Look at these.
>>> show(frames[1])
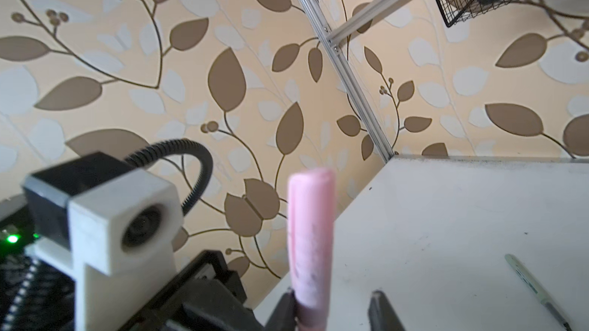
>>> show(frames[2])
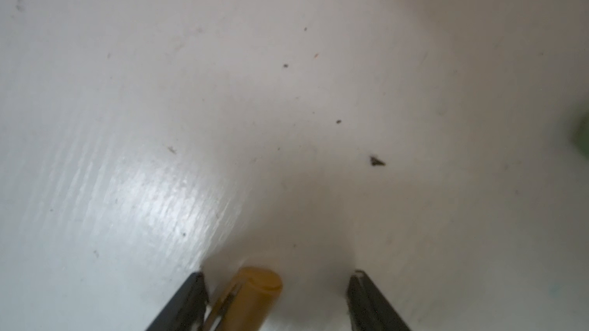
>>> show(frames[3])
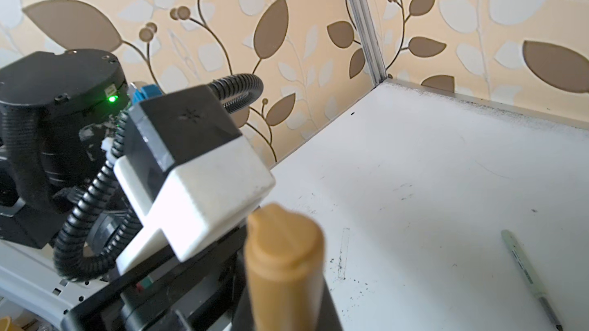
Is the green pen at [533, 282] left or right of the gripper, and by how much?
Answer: The horizontal offset in the image from the tool tip to the green pen at [533, 282] is 11.7 inches right.
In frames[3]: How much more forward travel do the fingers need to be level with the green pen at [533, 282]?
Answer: The forward distance from the fingertips along the gripper's axis to the green pen at [533, 282] is 6.1 inches.
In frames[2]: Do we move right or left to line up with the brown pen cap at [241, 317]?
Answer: Measured against the claw, the brown pen cap at [241, 317] lies left.
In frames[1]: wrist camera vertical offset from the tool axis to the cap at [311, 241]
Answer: Viewed through the wrist-mounted camera, the cap at [311, 241] is displaced vertically from the gripper's boresight by 1.4 inches up.
